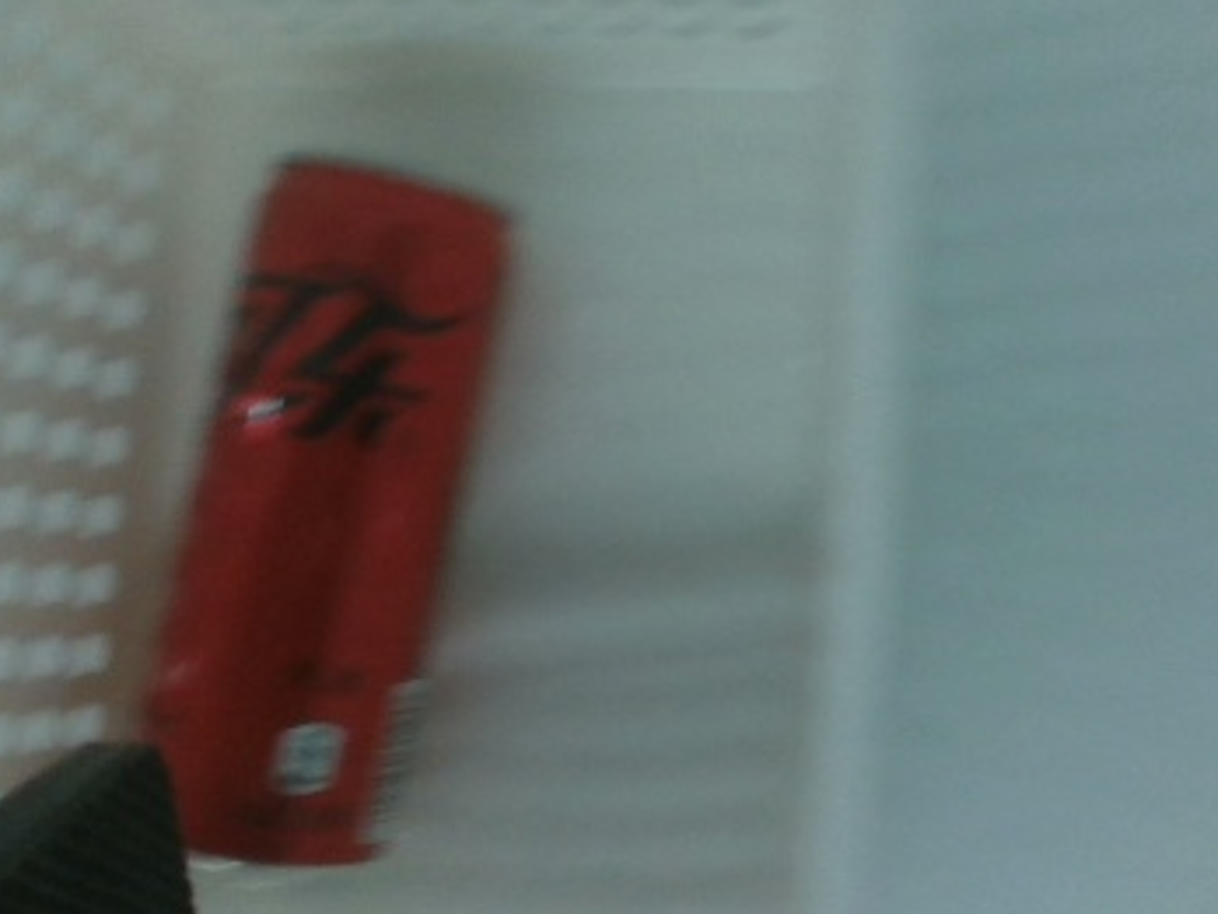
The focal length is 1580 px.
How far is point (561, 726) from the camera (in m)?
0.351
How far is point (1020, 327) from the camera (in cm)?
37.1
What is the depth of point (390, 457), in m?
0.315
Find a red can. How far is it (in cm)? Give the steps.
Pixel: (288, 688)
Opposite edges: (197, 491), (446, 545)
Size in pixels = sqrt((446 - 197)^2 + (545 - 491)^2) = 255 px
True size ≈ 4.9 cm
Depth = focal length * true size / size in pixels = 1580 * 4.9 / 255 = 30.4 cm
